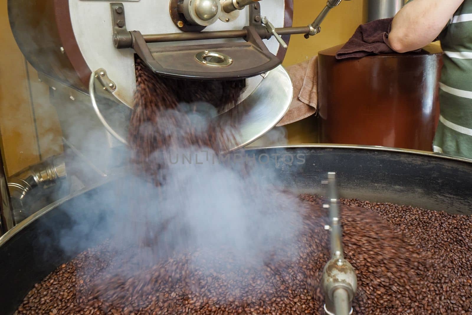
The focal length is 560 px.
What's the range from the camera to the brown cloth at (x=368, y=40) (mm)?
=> 1531
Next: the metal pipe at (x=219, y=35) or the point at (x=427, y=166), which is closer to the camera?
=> metal pipe at (x=219, y=35)
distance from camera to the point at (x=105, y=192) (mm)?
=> 1126
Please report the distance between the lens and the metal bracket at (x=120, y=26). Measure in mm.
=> 936
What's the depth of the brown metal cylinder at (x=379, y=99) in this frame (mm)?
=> 1547
